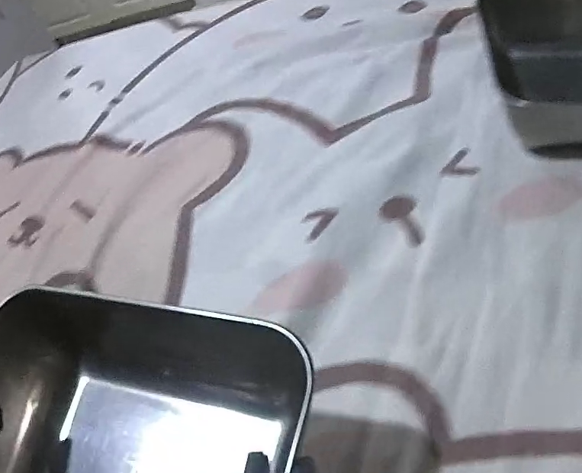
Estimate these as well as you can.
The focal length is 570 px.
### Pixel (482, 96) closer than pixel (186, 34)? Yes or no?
Yes.

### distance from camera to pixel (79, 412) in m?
About 0.20 m from the camera.

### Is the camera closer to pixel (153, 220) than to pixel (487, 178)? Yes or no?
No.

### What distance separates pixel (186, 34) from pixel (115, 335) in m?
Just about 0.42 m.

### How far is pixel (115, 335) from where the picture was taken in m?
Close to 0.20 m.

